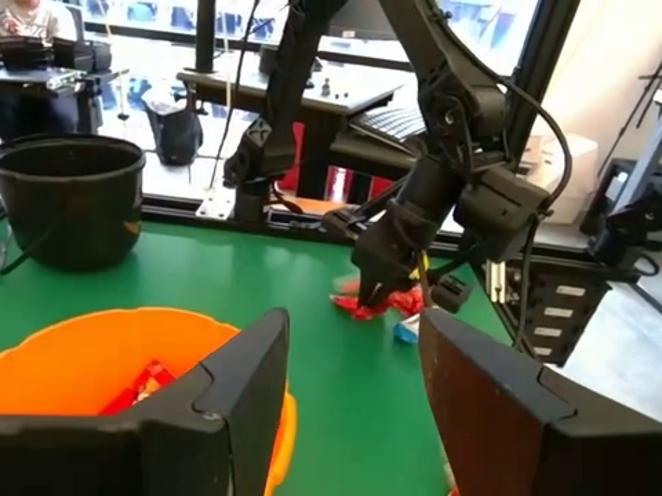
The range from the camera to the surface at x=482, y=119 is 41 centimeters.
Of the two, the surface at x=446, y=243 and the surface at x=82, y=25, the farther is the surface at x=82, y=25.
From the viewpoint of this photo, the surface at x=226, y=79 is 104 centimeters away.
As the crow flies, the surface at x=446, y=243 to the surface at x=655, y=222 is 30 centimeters.
